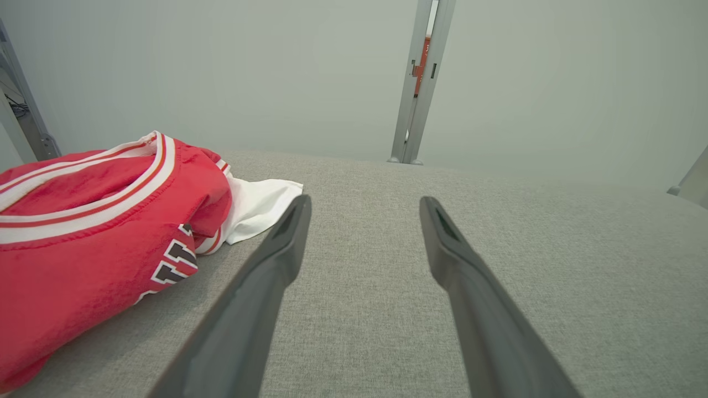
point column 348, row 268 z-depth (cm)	24
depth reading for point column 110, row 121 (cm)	73
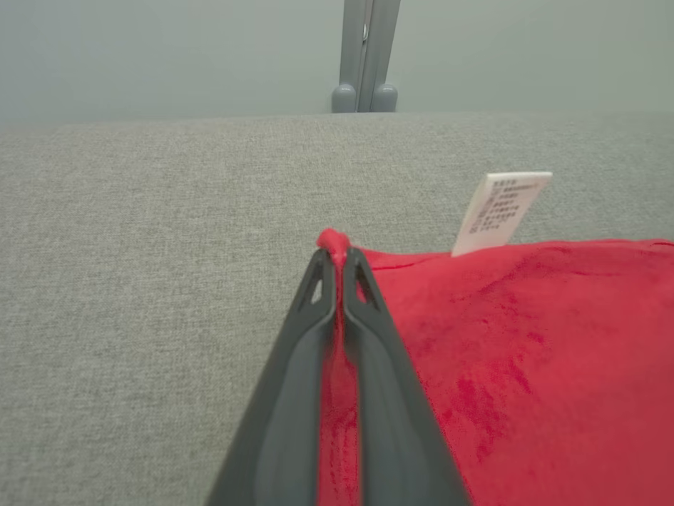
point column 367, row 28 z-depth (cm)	49
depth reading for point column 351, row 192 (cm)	20
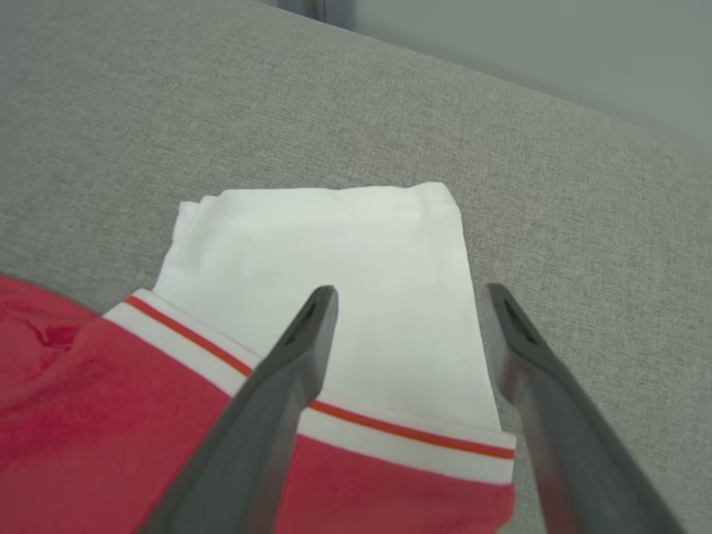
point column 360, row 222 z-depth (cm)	17
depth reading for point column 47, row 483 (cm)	14
